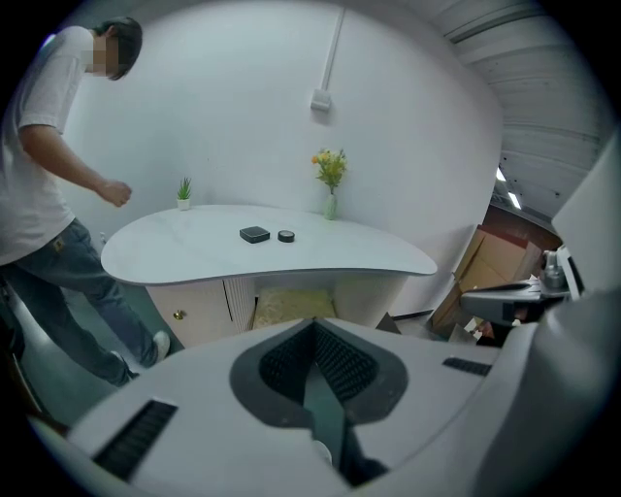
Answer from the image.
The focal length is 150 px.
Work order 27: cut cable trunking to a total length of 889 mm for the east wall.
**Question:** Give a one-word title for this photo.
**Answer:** Workspace

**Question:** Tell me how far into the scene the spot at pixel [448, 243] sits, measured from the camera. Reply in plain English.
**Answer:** The spot at pixel [448, 243] has a depth from the camera of 121.4cm.

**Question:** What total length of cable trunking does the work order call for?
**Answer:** The work order calls for a total length of 889 mm.

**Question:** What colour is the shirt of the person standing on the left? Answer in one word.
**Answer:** White

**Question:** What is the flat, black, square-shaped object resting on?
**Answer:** The white curved tabletop

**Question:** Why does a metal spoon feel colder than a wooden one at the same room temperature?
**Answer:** Metal conducts heat away from your hand faster than wood does.

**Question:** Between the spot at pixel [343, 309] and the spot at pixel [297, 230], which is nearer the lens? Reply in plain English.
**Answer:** In the depth comparison of the spot at pixel [297, 230] and the spot at pixel [343, 309], the closer one is the spot at pixel [297, 230].

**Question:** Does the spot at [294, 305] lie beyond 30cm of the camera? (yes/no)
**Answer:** Yes.

